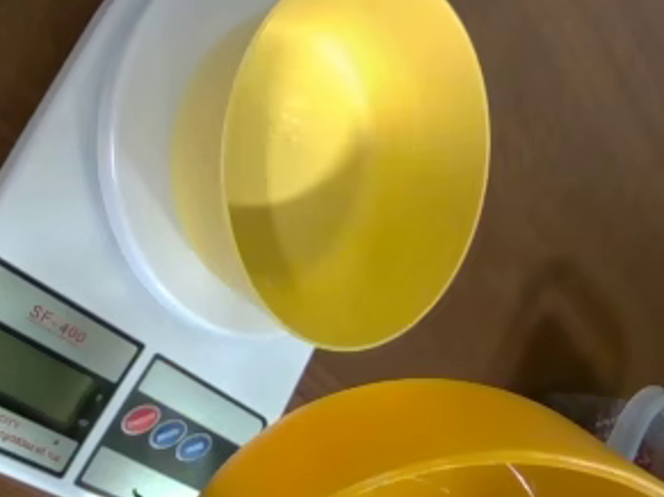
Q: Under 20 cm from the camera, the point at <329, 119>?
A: no
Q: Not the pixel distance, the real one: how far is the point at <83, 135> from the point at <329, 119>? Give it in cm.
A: 9.5
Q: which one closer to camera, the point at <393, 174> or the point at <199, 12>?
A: point at <199, 12>
